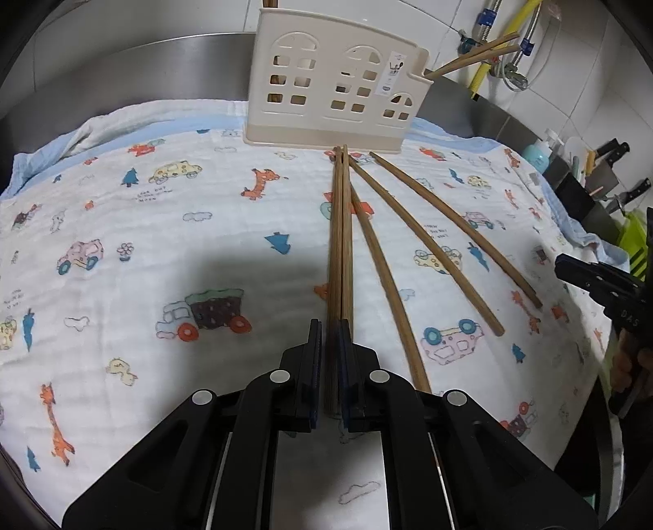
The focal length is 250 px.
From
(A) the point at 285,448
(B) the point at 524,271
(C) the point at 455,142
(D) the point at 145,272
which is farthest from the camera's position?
(C) the point at 455,142

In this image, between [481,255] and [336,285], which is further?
[481,255]

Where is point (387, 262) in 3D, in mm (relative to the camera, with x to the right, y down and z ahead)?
(42, -1, 176)

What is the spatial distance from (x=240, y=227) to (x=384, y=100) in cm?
19.7

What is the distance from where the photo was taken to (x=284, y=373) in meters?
0.080

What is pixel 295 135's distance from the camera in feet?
0.759

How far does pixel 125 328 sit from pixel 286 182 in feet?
0.537

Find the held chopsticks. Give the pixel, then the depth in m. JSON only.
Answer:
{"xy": [336, 245], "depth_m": 0.170}

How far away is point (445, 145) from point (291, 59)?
1.063 feet

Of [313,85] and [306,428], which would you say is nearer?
[306,428]

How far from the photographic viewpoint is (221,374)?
4.23 inches

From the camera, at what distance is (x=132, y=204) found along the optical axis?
0.150 metres

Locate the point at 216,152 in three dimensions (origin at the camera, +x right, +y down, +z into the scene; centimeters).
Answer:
(-11.0, -10.8, 20.9)

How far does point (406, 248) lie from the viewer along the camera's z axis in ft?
0.621

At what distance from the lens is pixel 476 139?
45.8 centimetres

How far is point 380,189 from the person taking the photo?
22.2 cm

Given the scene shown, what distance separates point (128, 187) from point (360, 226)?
8.01 inches

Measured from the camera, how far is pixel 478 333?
15.8cm
